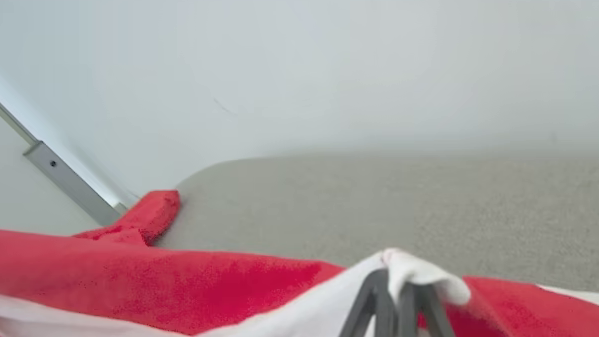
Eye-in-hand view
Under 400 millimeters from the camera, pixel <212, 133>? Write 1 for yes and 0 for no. 0
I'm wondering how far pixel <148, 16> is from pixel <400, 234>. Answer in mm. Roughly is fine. 502 millimeters
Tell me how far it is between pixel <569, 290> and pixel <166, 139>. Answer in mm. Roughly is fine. 771 millimeters
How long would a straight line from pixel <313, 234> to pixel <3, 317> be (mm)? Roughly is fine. 248 millimeters
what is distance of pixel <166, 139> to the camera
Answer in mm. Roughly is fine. 912 millimeters
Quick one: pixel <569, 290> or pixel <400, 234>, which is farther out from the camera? Pixel <400, 234>
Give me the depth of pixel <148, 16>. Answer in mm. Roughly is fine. 724 millimeters
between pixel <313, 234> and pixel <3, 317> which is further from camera Pixel <313, 234>
